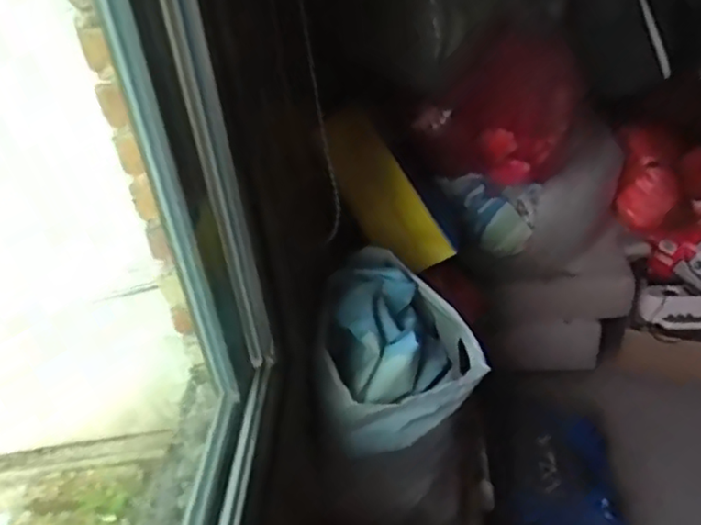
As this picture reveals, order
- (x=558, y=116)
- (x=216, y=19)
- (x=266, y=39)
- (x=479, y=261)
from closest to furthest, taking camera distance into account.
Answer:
(x=216, y=19) → (x=266, y=39) → (x=558, y=116) → (x=479, y=261)

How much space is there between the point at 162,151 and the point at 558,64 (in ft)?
3.583

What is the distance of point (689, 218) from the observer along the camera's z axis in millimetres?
1511

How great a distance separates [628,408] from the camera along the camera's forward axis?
1.731 m

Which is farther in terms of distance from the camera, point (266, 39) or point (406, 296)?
point (406, 296)

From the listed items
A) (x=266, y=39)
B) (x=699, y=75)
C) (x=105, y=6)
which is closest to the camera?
(x=105, y=6)

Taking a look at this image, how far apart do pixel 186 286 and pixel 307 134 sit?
0.285 m

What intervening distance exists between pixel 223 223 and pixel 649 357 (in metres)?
1.376

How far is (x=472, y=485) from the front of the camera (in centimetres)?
119.4

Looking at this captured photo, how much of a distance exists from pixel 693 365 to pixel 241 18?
1436 millimetres

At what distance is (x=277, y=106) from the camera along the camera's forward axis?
0.810 m

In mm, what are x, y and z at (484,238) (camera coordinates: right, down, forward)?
(298, -54, 1447)

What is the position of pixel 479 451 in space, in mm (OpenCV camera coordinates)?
(252, 368, 1273)

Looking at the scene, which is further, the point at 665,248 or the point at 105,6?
the point at 665,248

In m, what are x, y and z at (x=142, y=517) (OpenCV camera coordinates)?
(-0.238, 0.291, 0.745)

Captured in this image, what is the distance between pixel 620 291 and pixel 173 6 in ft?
4.306

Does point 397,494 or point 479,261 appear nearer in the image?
point 397,494

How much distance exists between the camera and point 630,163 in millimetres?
1494

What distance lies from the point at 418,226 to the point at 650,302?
2.557 ft

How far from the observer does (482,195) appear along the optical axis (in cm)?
135.9

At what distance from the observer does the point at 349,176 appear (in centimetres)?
120.8

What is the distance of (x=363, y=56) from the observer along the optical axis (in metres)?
1.356

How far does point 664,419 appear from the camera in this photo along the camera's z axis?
1.733 m
